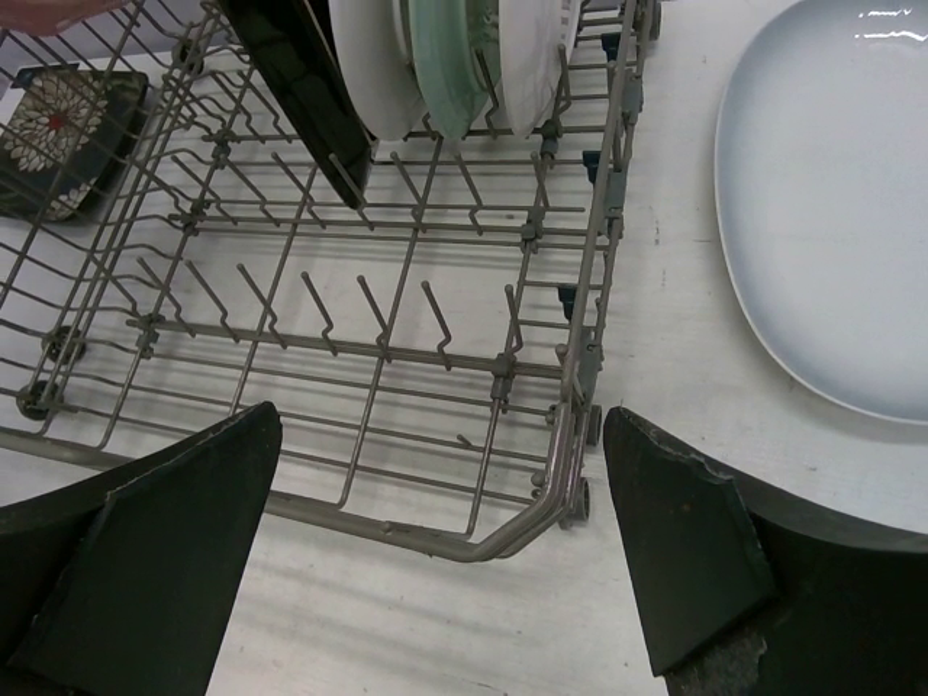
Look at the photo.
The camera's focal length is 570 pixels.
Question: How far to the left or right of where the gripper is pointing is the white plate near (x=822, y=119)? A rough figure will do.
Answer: 0.26 meters right

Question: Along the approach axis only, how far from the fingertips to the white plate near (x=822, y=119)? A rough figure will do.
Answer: 0.31 meters

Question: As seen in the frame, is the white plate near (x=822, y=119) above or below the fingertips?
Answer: above

